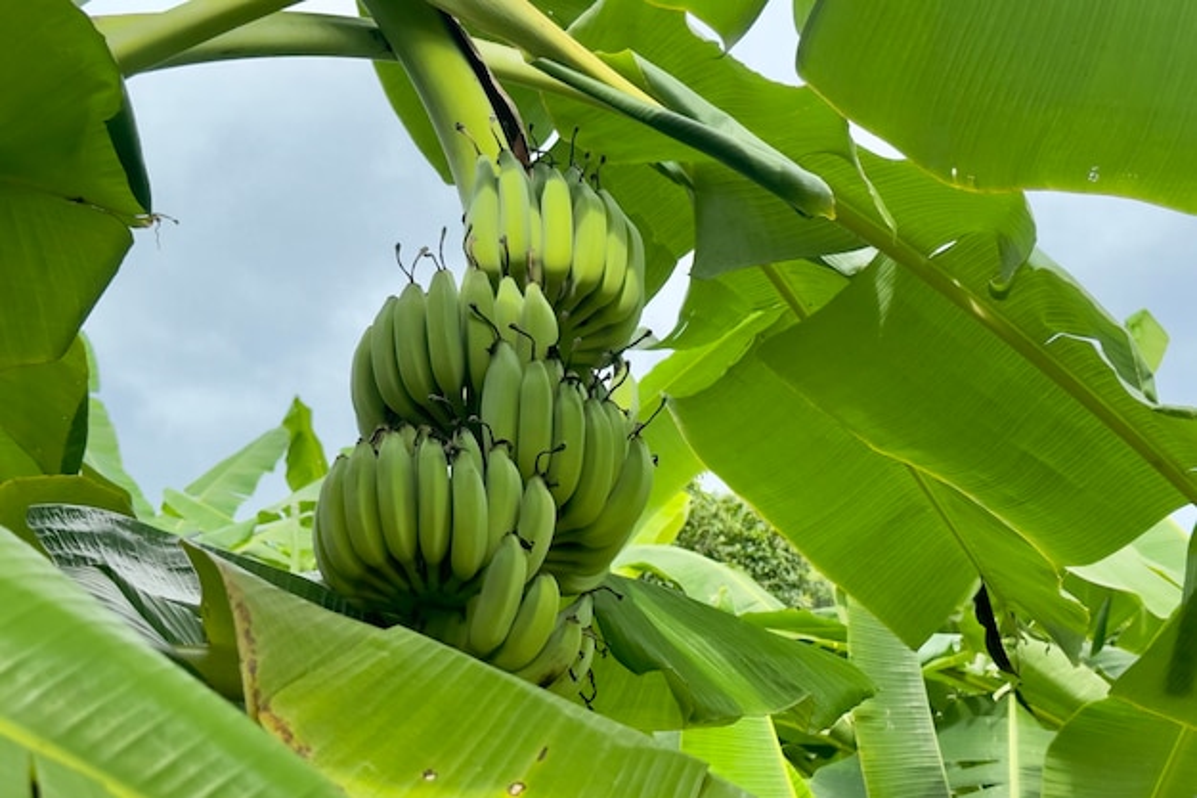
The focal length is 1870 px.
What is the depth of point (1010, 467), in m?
2.226
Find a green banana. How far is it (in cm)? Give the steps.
Position in the image: (398, 502)
Edges: (391, 431), (415, 590)
Size in pixels = √((415 − 391)² + (590 − 431)²) = 161 px
True size ≈ 13.9 cm
Distance from the camera = focal length × true size ÷ size in pixels = 1870 × 13.9 ÷ 161 = 161.4 cm
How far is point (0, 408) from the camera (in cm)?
211.2
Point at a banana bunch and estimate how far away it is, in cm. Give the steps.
Position in the image: (498, 431)
Edges: (456, 645), (547, 163)
Size in pixels = √((547 − 456)² + (645 − 163)²) = 491 px
True size ≈ 44.3 cm
Distance from the camera = focal length × true size ÷ size in pixels = 1870 × 44.3 ÷ 491 = 168.7 cm
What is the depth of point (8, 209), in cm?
187.2
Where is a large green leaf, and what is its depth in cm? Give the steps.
Position in the image: (719, 657)
Edges: (595, 611), (853, 705)
Size in pixels = √((853 − 595)² + (705 − 611)²) = 275 px
True size ≈ 30.2 cm
Distance from the camera = focal length × true size ÷ size in pixels = 1870 × 30.2 ÷ 275 = 205.4 cm
